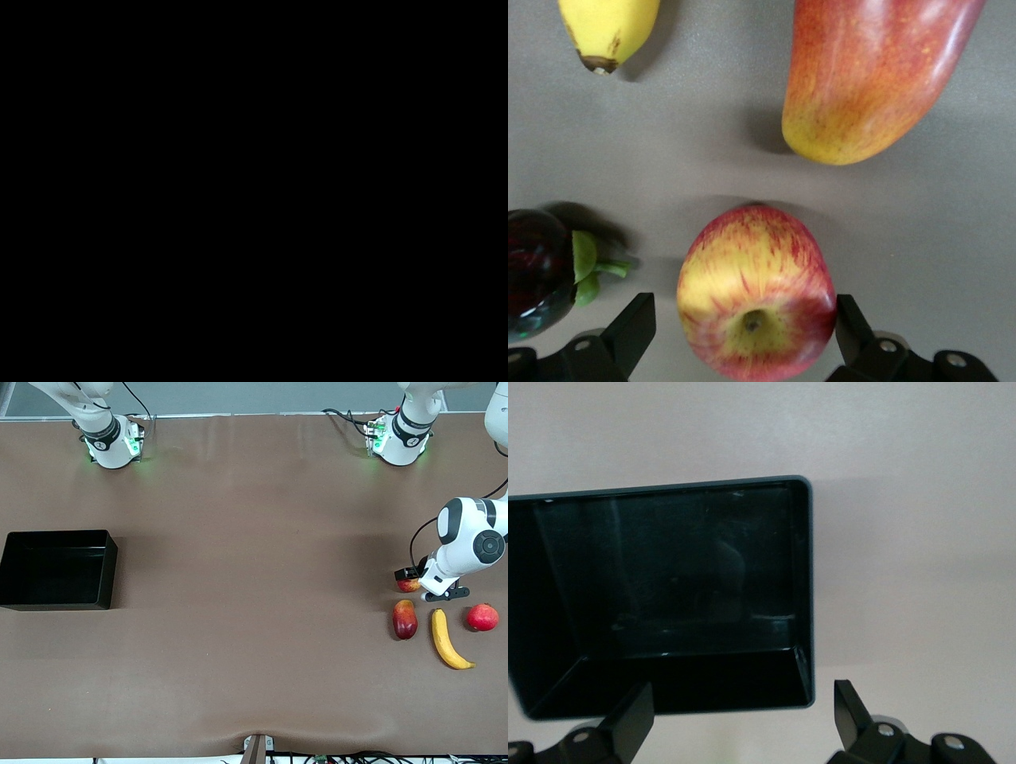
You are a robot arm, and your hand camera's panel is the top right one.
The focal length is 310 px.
1. In this picture, the apple at (873, 79) is left of the gripper or right?
Right, as far as I can tell.
